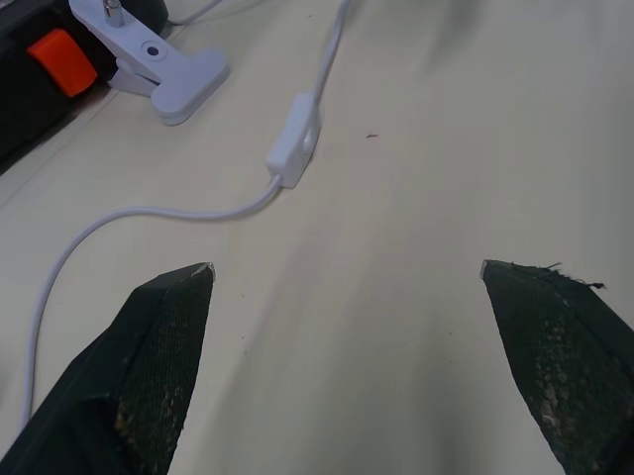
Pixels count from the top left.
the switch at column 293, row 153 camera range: 218 millimeters
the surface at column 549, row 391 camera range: 75 millimeters
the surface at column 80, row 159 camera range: 294 millimeters
